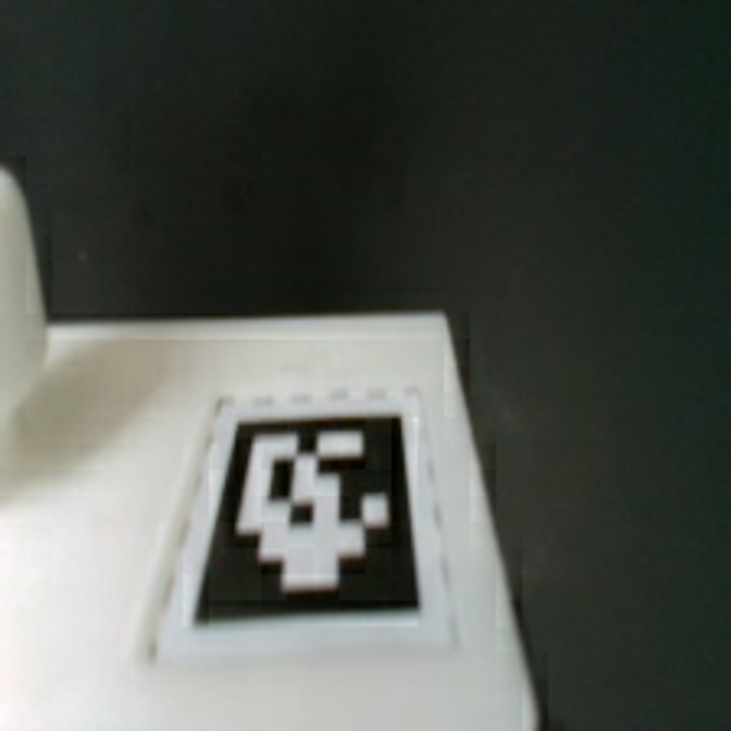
What's the as-the-crow-flies distance from the point at x=513, y=399 to the point at x=677, y=44 in cm?

5.6cm.

Estimate the camera's range to the point at x=713, y=217. Give it in cm.

12.0cm.

How far off is the point at x=527, y=272 from whoever took this picture in cm?

12.3cm.

